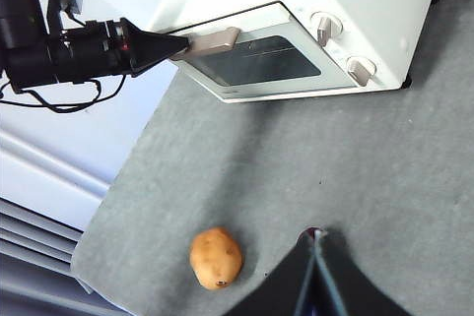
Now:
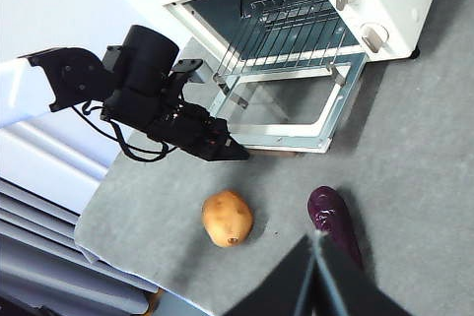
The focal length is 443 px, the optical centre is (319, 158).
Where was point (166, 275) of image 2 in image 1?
[156, 314]
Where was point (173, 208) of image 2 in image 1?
[166, 241]
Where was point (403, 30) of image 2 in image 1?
[391, 62]
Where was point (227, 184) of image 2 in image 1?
[217, 219]
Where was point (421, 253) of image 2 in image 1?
[413, 305]
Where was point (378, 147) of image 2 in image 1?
[369, 183]
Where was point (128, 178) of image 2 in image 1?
[123, 206]
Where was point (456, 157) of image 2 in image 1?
[450, 198]
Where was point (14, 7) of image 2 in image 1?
hidden
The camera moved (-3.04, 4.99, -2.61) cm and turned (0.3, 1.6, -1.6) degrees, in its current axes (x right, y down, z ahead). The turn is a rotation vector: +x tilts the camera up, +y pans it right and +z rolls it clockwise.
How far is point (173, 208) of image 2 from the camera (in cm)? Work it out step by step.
Match in image 1: (166, 241)
Lens distortion: small
Without the rotation = (166, 241) rotated by (-0.3, -1.6, 1.6) degrees = (150, 240)
Disparity in y = 240 - 208 = 32 px
Pixels from centre = 240 - 158 = 82 px
Depth = (focal length * move down - pixels from centre * move ahead) / disparity = (443 * 4.99 - 82 * (-2.61)) / 32 = (2210.57 - (-214.02)) / 32 = 2424.59 / 32 = 75.8 cm
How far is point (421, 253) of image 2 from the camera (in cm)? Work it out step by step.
Match in image 1: (413, 305)
Lens distortion: small
Without the rotation = (413, 305) rotated by (-0.3, -1.6, 1.6) degrees = (396, 309)
Disparity in y = 309 - 253 = 56 px
Pixels from centre = 309 - 158 = 151 px
Depth = (focal length * move down - pixels from centre * move ahead) / disparity = (443 * 4.99 - 151 * (-2.61)) / 56 = (2210.57 - (-394.11)) / 56 = 2604.68 / 56 = 46.5 cm
